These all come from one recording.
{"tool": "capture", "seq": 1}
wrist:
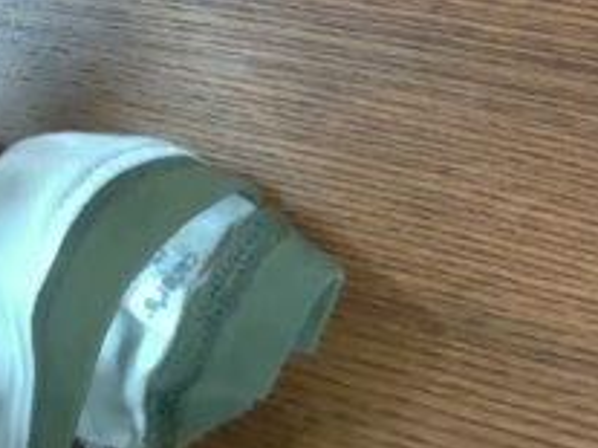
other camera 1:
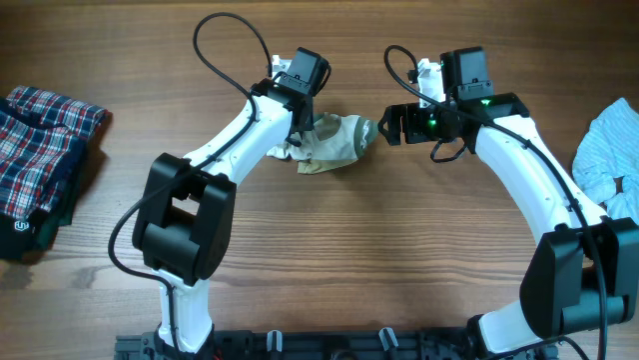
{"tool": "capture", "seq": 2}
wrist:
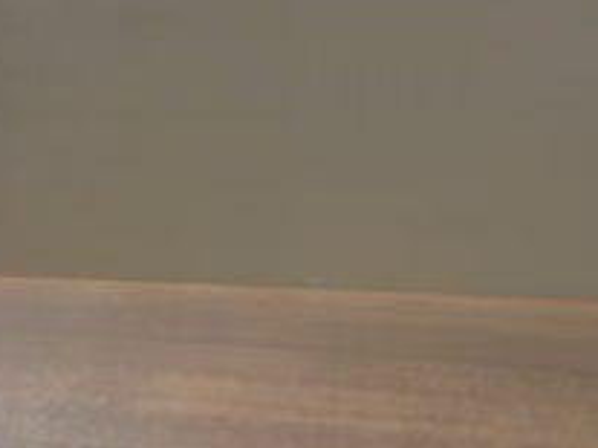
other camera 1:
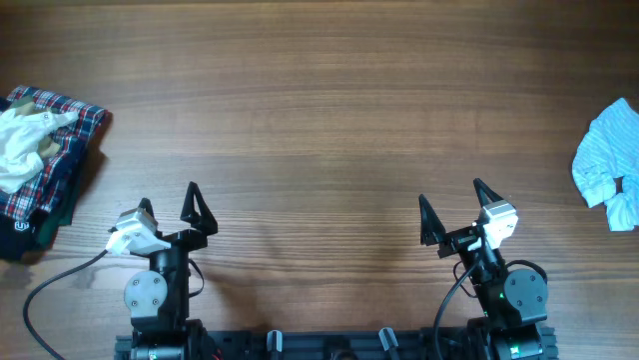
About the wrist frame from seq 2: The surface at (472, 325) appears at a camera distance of five hundred eighty-five millimetres.
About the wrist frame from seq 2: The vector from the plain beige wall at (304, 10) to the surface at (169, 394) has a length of two hundred fifty millimetres.
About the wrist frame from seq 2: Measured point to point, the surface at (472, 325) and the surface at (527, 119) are one hundred thirty millimetres apart.
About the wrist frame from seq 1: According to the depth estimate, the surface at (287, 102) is two hundred twenty-two millimetres from the camera.
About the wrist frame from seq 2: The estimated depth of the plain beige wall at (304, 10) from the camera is five hundred ninety-six millimetres.
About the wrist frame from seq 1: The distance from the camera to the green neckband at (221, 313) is one hundred eighty-four millimetres.
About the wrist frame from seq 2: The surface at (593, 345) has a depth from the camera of five hundred forty-six millimetres.
